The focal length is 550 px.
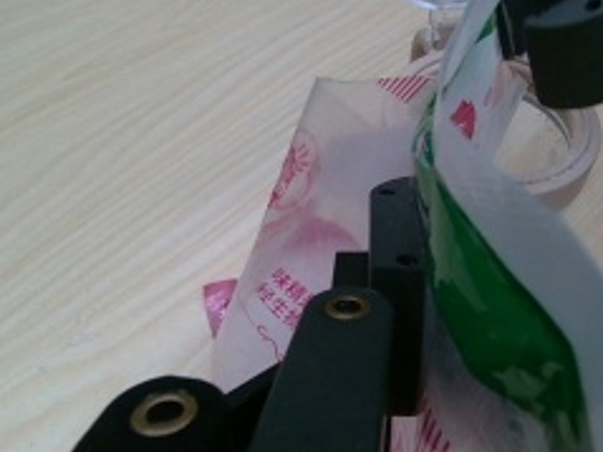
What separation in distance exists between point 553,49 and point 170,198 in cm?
23.4

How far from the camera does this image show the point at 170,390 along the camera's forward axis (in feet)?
0.218

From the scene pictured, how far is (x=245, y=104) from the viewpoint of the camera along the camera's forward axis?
340 millimetres

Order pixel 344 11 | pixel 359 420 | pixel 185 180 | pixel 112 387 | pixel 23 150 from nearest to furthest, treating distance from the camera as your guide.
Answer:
1. pixel 359 420
2. pixel 112 387
3. pixel 185 180
4. pixel 23 150
5. pixel 344 11

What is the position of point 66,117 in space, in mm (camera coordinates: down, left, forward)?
(-63, 134, 343)

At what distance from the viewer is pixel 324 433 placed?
2.23 inches

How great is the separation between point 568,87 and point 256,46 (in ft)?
0.996

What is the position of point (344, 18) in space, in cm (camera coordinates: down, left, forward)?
(-14.8, -3.2, 39.1)

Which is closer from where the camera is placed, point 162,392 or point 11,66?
point 162,392

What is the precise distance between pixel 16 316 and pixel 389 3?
31.1cm

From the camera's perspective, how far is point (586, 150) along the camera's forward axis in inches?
7.03

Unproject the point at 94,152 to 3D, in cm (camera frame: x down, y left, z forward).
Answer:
(-4.0, 11.2, 32.4)

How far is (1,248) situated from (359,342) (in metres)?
0.265

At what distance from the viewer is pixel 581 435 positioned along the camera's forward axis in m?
0.053

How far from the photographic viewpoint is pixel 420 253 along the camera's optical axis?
8.5 cm

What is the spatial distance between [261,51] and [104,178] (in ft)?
0.438

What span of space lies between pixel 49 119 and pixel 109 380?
17.4 centimetres

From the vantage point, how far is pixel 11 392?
243mm

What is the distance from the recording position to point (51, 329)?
25.9 cm

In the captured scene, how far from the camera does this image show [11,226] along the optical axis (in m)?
0.296

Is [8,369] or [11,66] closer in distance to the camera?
[8,369]

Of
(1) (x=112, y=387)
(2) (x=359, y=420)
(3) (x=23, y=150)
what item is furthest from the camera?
(3) (x=23, y=150)
